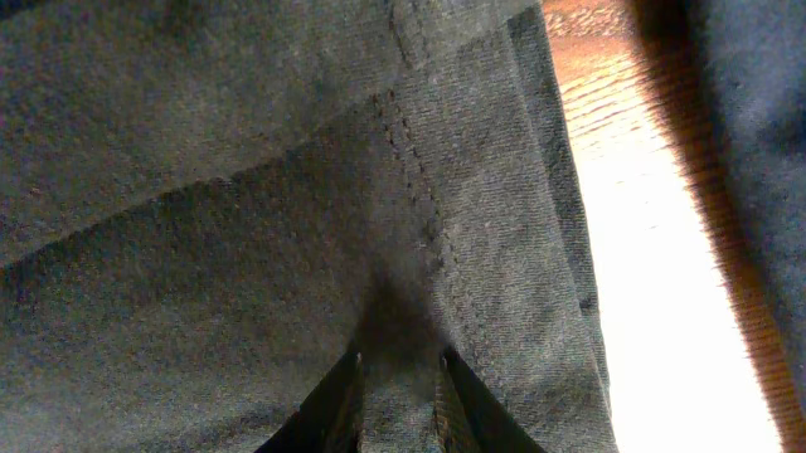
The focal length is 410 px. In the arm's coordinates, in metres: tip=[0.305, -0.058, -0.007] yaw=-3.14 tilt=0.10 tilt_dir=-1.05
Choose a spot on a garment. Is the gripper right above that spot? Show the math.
Garment: at (290, 189)
Spot straight below the gripper: (399, 367)
Error right in the image ≈ -0.024 m
Error up in the image ≈ 0.043 m
Image right, in the arm's axes = (cos(yaw), sin(yaw)) = (cos(-3.14), sin(-3.14)) = (-1.000, -0.002)
Image up, in the arm's axes = (-sin(yaw), cos(yaw)) = (0.002, -1.000)
Move = error right * image right + error up * image up = -0.024 * (-1.000, -0.002) + 0.043 * (0.002, -1.000) = (0.024, -0.043) m
New position = tip + move = (0.305, -0.058) + (0.024, -0.043) = (0.329, -0.101) m
Length of the move = sqrt(0.024^2 + (-0.043)^2) = 0.049 m
Lined up (within 0.02 m)? 0.049 >= 0.02, so no
